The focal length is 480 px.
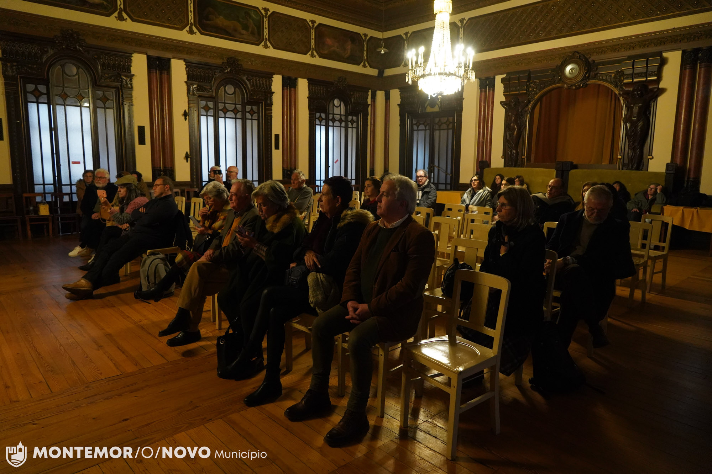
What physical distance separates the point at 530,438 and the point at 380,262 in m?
1.18

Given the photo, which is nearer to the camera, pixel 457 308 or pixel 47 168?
pixel 457 308

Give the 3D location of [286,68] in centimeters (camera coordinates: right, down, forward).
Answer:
(-156, -381, 1075)

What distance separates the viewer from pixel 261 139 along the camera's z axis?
10.7 metres

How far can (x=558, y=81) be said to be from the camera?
30.7 ft

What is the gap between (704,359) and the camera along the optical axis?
11.2ft

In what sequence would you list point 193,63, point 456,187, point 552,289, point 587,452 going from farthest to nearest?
1. point 456,187
2. point 193,63
3. point 552,289
4. point 587,452

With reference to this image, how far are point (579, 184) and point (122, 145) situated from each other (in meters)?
8.64

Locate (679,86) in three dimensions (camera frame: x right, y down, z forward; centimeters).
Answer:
(549, -255, 807)

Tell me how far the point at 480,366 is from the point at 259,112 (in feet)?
30.6

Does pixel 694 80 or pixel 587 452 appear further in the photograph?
pixel 694 80

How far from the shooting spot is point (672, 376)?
10.3ft

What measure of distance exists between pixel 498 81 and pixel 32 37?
8747 mm

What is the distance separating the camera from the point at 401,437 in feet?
7.99

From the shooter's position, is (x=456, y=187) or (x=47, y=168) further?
(x=456, y=187)

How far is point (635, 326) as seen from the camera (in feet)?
13.4

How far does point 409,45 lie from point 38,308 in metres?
10.1

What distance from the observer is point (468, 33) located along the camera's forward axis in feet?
35.1

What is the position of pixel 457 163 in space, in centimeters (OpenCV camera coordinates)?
(241, -174, 1126)

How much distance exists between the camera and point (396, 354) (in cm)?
350

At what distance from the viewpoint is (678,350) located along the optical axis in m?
3.58

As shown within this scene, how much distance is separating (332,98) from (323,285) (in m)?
9.63

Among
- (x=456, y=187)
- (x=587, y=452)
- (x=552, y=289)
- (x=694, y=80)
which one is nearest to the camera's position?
(x=587, y=452)
